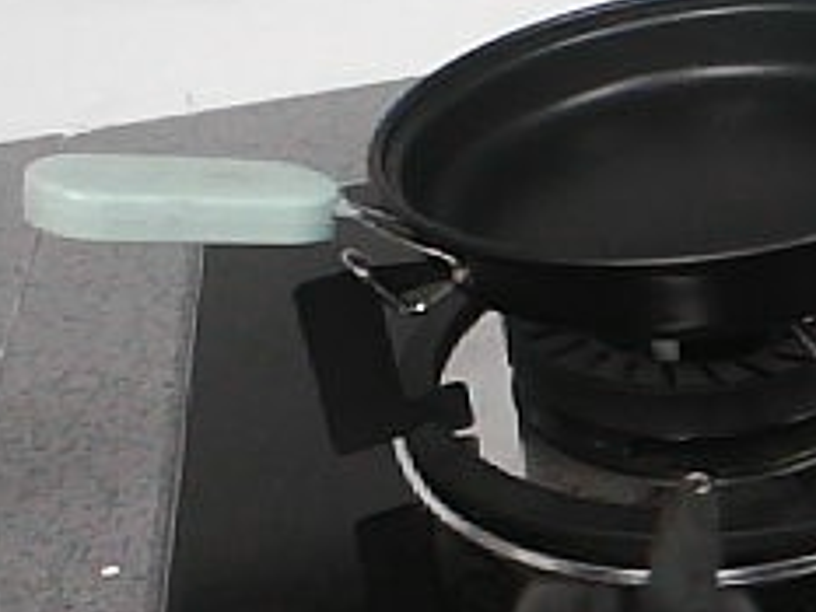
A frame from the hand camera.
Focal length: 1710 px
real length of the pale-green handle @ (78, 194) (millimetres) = 61
